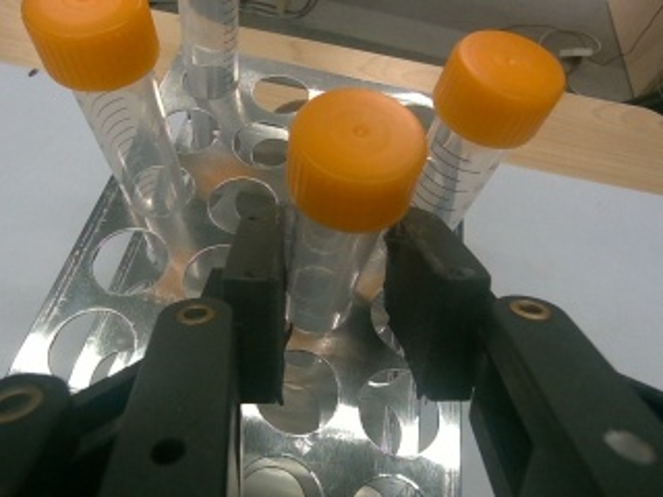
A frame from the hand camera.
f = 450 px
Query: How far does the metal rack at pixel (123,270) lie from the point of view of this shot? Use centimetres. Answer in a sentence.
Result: The metal rack at pixel (123,270) sits 10.0 cm from the camera.
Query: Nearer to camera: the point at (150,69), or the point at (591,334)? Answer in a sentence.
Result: For the point at (150,69) versus the point at (591,334), closer to the camera is the point at (150,69).
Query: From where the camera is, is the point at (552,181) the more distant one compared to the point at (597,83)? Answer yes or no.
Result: No
